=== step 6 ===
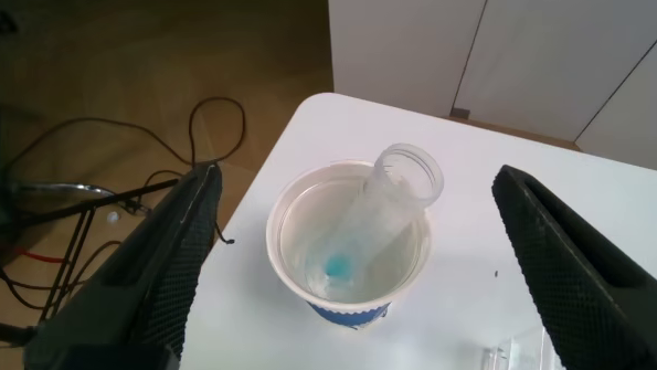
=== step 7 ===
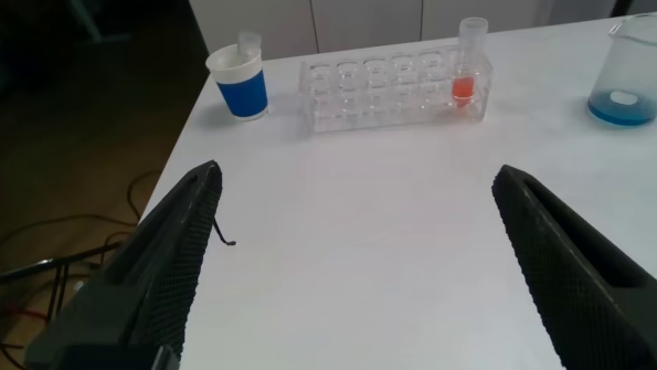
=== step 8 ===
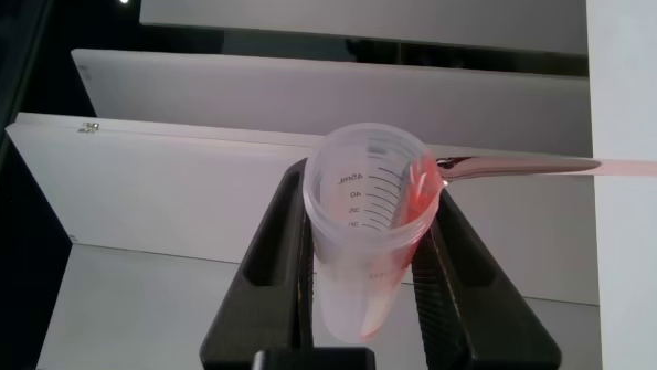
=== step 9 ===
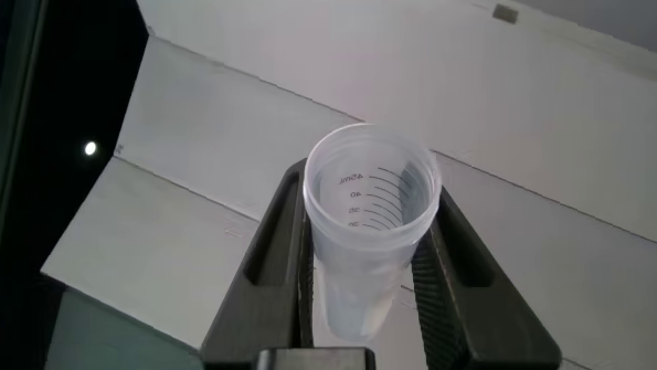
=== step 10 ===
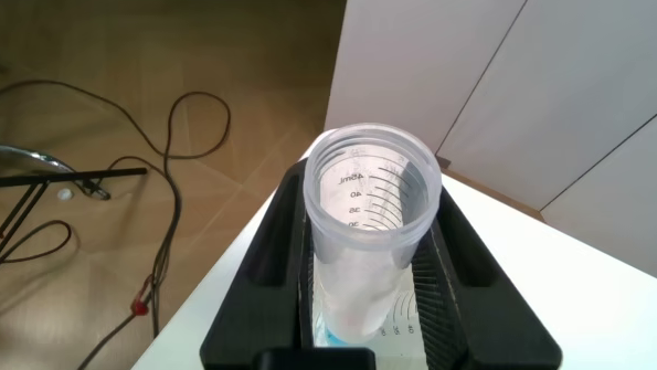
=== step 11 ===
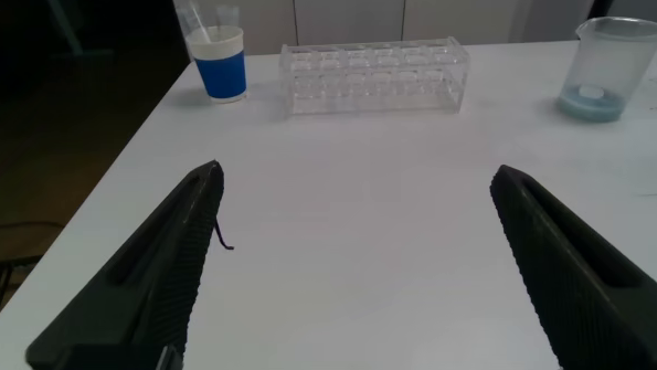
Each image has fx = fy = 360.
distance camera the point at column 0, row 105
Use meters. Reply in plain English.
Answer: Seen from the camera, the point at column 0, row 105 lies at a depth of 2.337 meters.
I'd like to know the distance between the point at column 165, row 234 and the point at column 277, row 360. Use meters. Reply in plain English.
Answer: From the point at column 165, row 234 to the point at column 277, row 360 it is 0.193 meters.
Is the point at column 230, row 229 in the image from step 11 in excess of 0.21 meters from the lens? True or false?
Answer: True
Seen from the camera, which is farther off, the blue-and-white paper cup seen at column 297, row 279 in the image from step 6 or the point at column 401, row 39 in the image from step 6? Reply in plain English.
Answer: Ranking the blue-and-white paper cup seen at column 297, row 279 in the image from step 6 and the point at column 401, row 39 in the image from step 6 by depth, the farther comes out as the point at column 401, row 39 in the image from step 6.
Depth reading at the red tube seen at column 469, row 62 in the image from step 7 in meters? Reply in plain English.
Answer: The picture puts the red tube seen at column 469, row 62 in the image from step 7 at a depth of 0.445 meters.
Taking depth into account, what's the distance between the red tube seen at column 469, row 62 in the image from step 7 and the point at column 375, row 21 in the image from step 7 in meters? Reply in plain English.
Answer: The direct distance between the red tube seen at column 469, row 62 in the image from step 7 and the point at column 375, row 21 in the image from step 7 works out to 0.977 meters.
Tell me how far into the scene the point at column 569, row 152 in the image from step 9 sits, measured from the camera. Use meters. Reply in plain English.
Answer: The camera is separated from the point at column 569, row 152 in the image from step 9 by 0.837 meters.
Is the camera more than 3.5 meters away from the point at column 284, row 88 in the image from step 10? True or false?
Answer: False
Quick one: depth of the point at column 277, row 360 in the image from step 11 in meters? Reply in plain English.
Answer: The point at column 277, row 360 in the image from step 11 appears at a camera distance of 0.244 meters.
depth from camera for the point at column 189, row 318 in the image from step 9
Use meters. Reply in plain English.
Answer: From where the picture was taken, the point at column 189, row 318 in the image from step 9 is about 1.068 meters away.
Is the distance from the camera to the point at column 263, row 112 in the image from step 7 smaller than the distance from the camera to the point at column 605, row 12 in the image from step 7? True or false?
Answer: True
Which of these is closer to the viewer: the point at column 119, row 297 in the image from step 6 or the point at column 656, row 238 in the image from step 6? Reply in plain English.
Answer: Between the point at column 119, row 297 in the image from step 6 and the point at column 656, row 238 in the image from step 6, the one more in the foreground is the point at column 119, row 297 in the image from step 6.
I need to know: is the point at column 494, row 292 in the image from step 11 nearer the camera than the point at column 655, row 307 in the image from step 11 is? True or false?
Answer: False
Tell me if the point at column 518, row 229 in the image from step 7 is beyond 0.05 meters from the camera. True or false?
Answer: True
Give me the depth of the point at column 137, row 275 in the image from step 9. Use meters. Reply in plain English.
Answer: The camera is separated from the point at column 137, row 275 in the image from step 9 by 1.097 meters.
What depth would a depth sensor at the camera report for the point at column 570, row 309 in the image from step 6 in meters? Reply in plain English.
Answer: The point at column 570, row 309 in the image from step 6 lies at roughly 0.081 meters from the camera.
